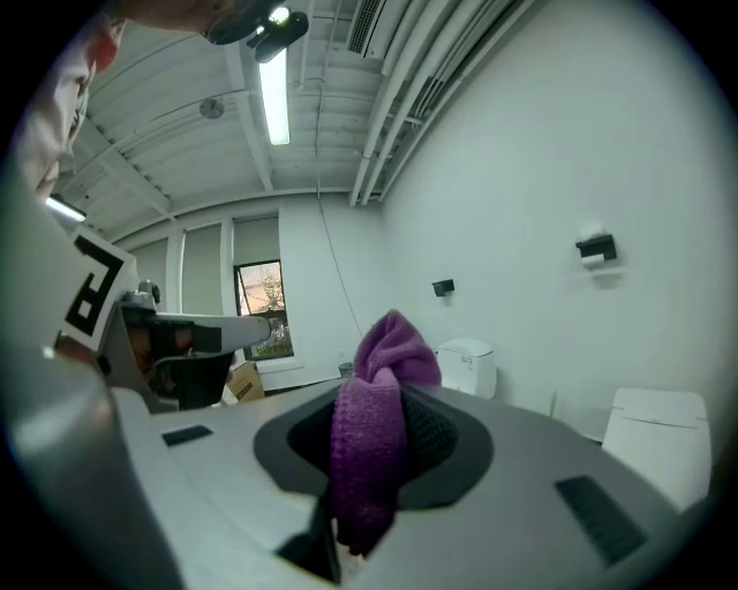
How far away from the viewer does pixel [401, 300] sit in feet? Its depth is about 7.9ft.
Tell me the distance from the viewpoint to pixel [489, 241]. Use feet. Close to 3.4ft.
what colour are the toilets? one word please white
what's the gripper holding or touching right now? it's holding a purple cloth.
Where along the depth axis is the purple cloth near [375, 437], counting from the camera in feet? It's about 0.2ft away.
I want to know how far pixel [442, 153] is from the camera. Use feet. 4.1ft, roughly.
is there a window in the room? yes, on the far wall
